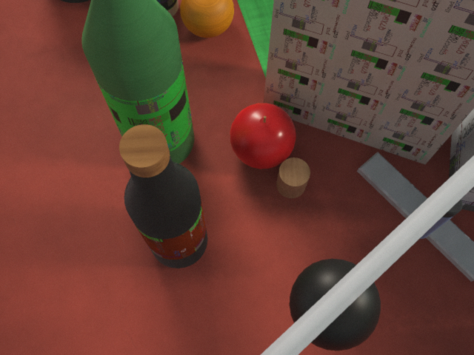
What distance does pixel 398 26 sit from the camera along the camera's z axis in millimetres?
405

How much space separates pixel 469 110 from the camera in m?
0.465

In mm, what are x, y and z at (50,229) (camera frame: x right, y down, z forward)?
(-195, 55, 550)

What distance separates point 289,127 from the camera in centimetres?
53.4

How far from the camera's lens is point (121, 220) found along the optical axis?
0.553 metres

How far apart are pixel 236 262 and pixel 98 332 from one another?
15.2 centimetres

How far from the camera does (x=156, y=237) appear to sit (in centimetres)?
42.4

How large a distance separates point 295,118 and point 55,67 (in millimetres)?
290

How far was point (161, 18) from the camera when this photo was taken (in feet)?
1.297

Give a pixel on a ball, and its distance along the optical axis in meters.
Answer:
[350, 320], 0.304 meters

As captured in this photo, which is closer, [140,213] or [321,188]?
[140,213]

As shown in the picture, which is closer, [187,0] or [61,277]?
[61,277]

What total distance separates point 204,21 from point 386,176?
26.7 cm

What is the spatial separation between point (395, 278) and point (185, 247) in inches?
8.66

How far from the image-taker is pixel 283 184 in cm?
53.8

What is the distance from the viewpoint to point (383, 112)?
0.517 meters

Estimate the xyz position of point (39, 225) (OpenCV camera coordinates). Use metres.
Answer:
(-0.207, 0.050, 0.551)

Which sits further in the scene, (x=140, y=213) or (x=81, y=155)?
(x=81, y=155)

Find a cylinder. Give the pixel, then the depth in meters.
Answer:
(292, 177), 0.533 meters
